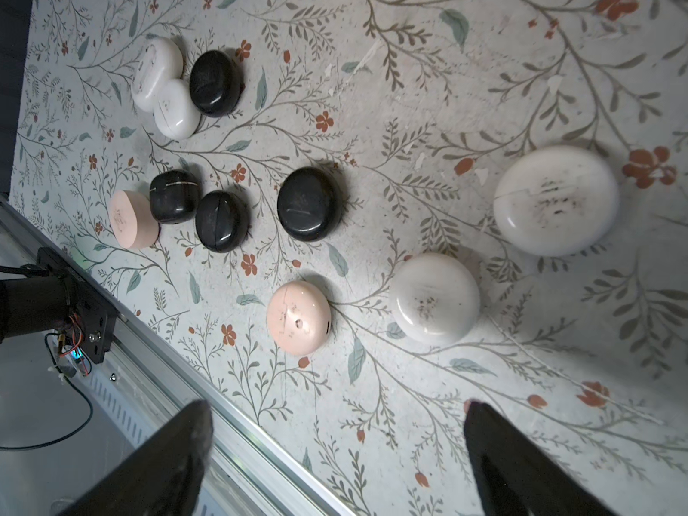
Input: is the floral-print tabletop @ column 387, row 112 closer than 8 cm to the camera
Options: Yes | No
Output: No
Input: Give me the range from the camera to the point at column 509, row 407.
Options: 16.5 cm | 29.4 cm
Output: 16.5 cm
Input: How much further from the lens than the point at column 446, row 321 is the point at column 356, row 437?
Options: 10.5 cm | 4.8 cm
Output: 4.8 cm
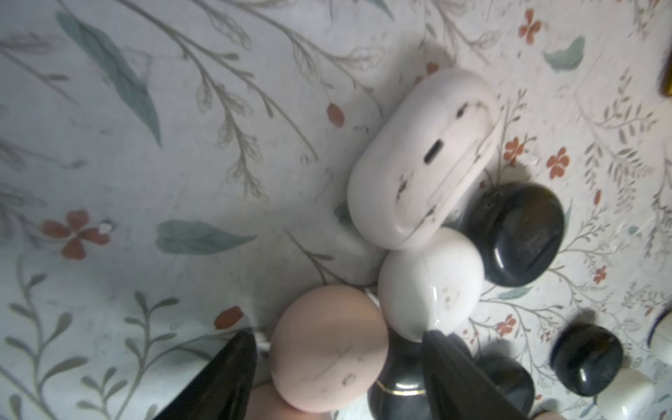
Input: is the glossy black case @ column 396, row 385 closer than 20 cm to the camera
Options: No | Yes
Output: Yes
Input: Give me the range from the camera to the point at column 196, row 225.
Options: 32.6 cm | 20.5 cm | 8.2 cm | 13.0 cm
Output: 8.2 cm
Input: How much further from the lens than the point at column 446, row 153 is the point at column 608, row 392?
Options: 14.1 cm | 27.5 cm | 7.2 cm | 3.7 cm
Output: 14.1 cm
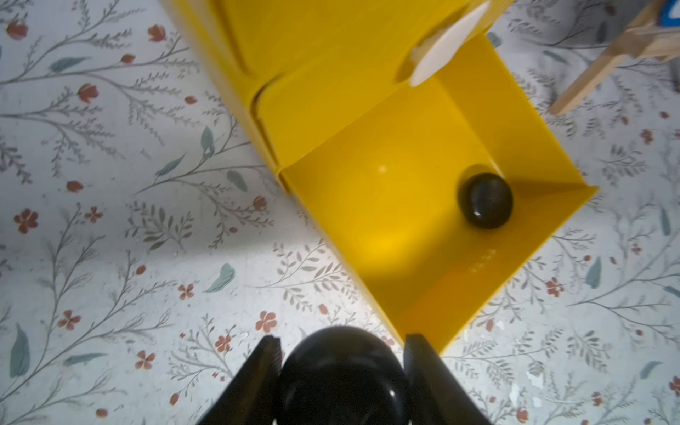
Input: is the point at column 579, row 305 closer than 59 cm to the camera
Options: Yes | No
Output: Yes
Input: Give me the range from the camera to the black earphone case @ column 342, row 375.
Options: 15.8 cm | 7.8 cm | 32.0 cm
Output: 7.8 cm
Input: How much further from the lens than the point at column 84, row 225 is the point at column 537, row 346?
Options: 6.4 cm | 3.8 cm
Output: 3.8 cm
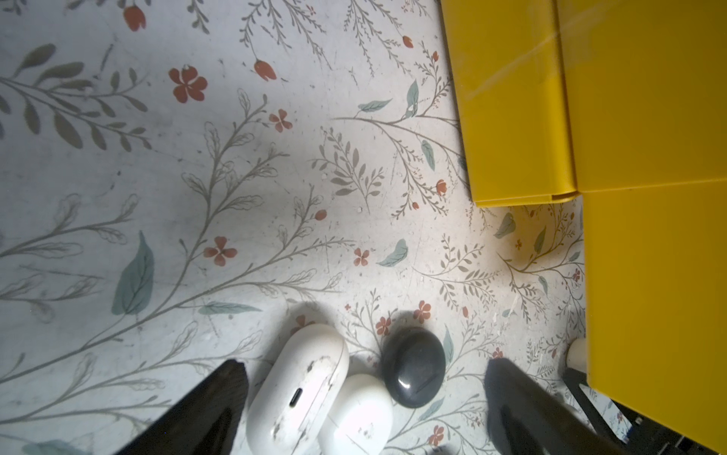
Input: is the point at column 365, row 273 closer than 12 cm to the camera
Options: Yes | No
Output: No
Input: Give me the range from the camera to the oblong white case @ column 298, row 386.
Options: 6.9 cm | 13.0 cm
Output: 13.0 cm
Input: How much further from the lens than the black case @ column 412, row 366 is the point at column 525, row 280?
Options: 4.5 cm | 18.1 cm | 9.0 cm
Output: 9.0 cm
